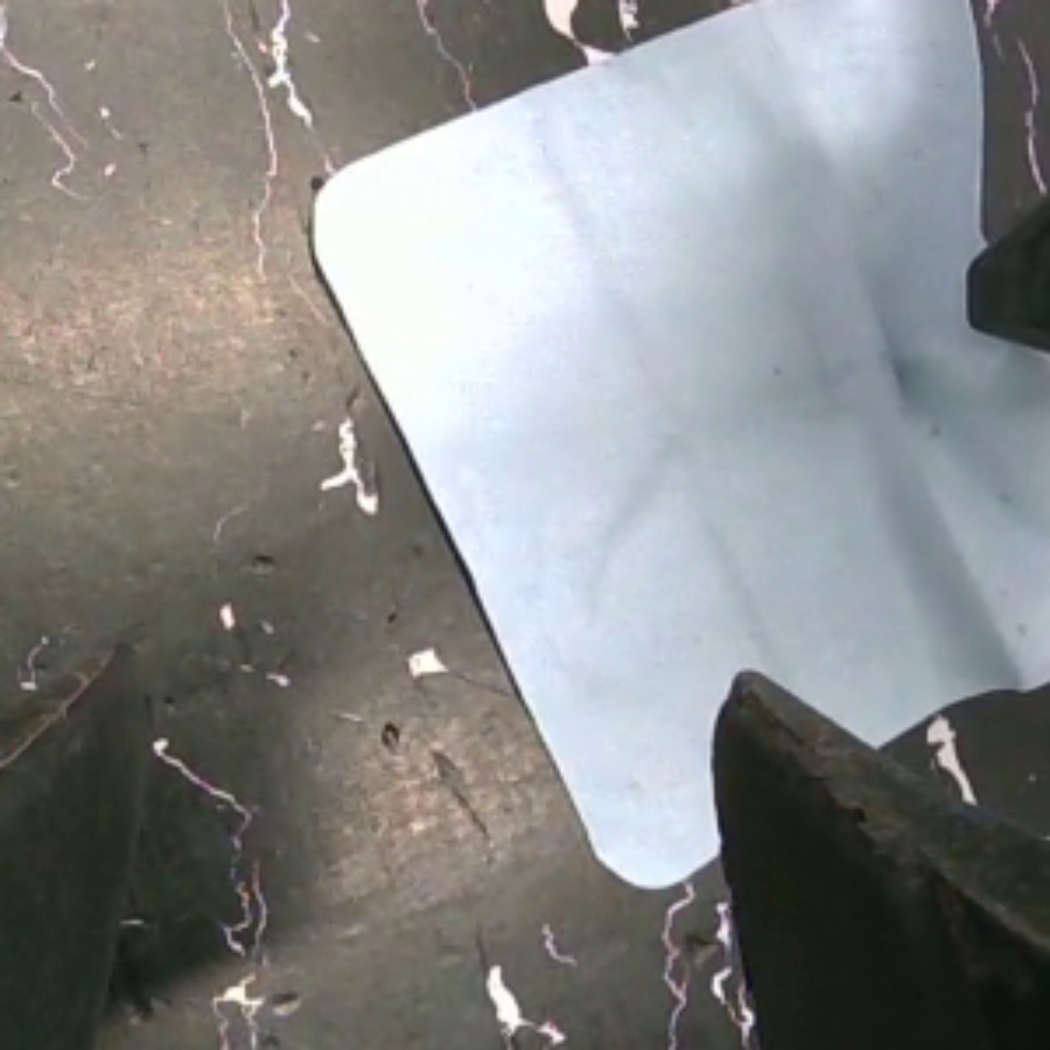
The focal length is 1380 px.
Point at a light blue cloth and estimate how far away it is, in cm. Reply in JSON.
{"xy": [719, 439], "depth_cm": 24.8}
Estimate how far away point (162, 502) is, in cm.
21.5
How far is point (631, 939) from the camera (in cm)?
23.8
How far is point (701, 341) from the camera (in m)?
0.248
